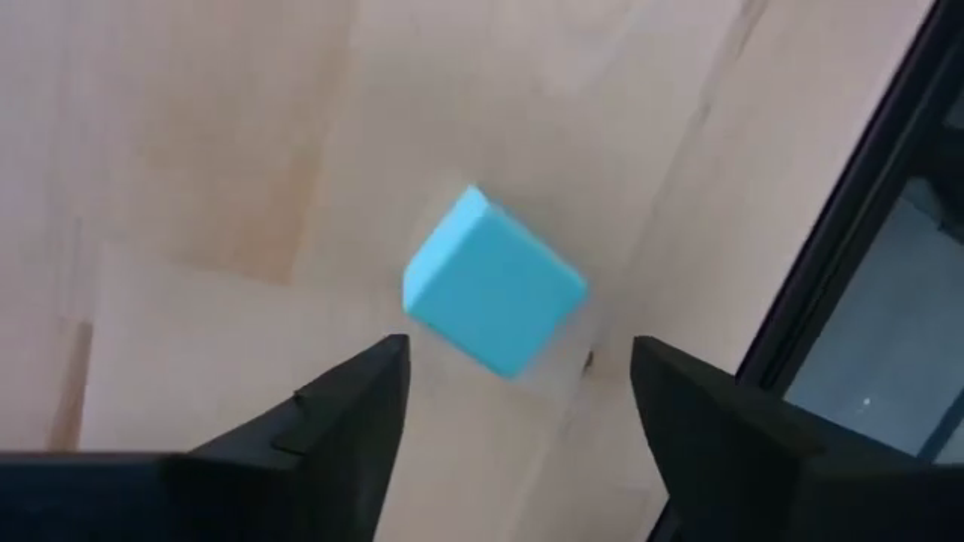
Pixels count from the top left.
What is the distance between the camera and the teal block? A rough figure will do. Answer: 4 inches
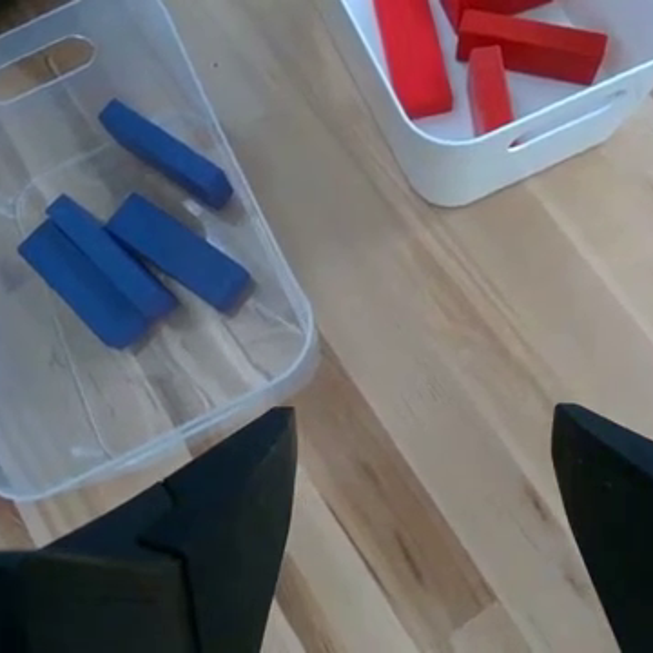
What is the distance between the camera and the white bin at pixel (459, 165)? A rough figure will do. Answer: 10 inches
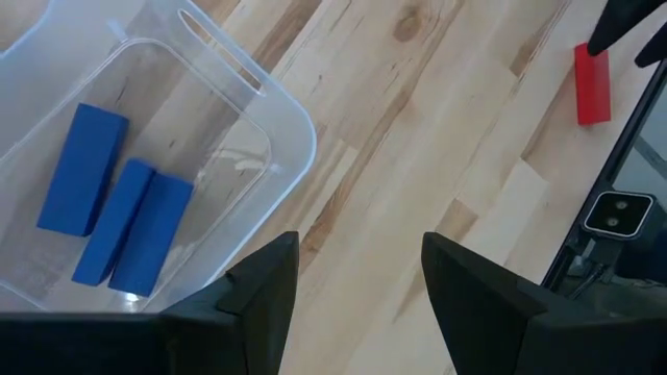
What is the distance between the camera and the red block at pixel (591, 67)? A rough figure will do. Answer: 13 inches
